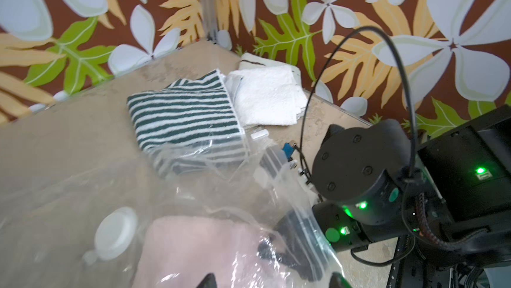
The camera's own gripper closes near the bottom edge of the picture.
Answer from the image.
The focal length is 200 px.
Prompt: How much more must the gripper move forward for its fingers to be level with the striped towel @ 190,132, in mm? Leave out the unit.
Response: 312

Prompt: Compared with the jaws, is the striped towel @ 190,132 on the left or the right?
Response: left

